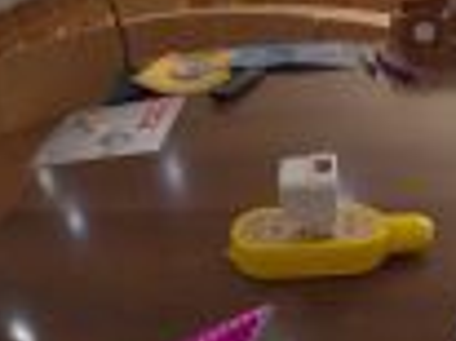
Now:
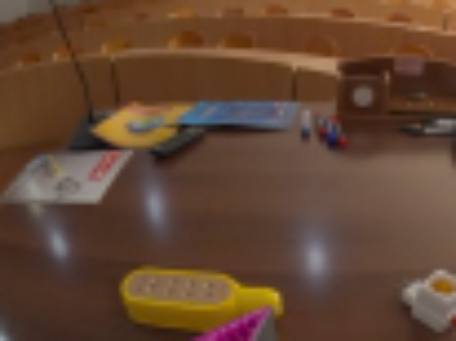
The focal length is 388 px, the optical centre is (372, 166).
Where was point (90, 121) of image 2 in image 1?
[129, 72]
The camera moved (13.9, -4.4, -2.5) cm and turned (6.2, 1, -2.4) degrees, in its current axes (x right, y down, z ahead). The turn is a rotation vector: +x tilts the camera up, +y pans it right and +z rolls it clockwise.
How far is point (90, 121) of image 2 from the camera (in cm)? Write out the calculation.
Same point in image 1: (129, 72)
Lens distortion: too large to triangulate
Estimated depth ≈ 73.7 cm
